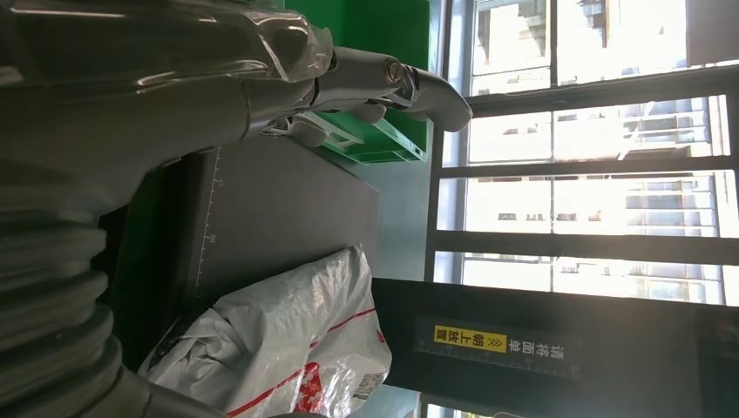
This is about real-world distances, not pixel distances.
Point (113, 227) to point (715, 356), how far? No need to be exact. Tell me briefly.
Roughly 599 millimetres in a straight line.
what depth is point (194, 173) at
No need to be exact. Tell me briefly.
Somewhere near 303 millimetres.
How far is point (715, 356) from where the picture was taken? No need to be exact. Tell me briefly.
That's 406 millimetres.
